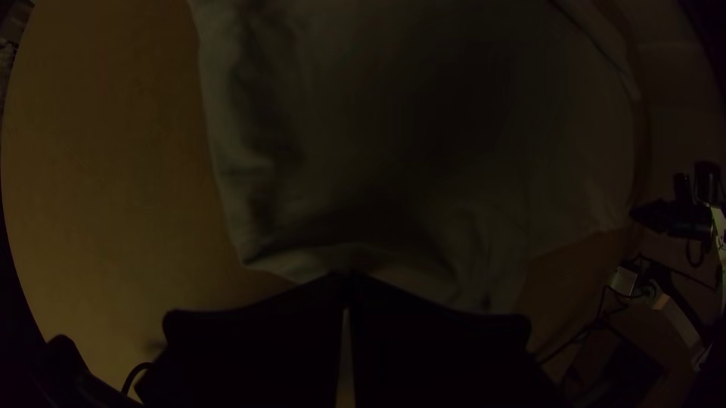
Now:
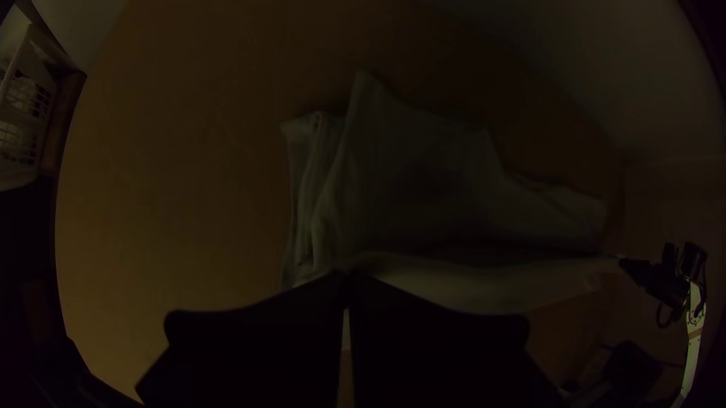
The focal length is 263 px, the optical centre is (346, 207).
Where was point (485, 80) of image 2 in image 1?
out of view
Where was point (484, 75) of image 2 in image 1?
out of view
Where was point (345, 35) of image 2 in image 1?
out of view
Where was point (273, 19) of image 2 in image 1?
out of view
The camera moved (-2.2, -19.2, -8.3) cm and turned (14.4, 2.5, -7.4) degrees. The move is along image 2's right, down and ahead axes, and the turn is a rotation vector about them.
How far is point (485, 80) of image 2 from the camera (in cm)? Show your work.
Same point in image 1: out of view, so can't triangulate
Depth ~ 28.7 cm
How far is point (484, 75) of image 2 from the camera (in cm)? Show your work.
Same point in image 1: out of view, so can't triangulate
Depth ~ 28.7 cm
